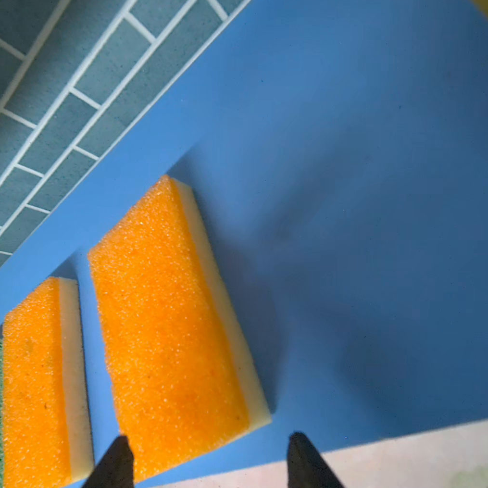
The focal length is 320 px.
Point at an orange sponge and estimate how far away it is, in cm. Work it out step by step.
Position in the image: (169, 328)
Endpoints: (129, 210), (204, 454)
Size in the image = √((204 - 129)² + (454 - 210)²) = 255 px
Actual size ≈ 11.4 cm
Depth = focal length · actual size / size in the image = 320 · 11.4 / 255 = 14.3 cm
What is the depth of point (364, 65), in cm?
13.1
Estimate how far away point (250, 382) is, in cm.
12.7
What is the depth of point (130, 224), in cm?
17.3
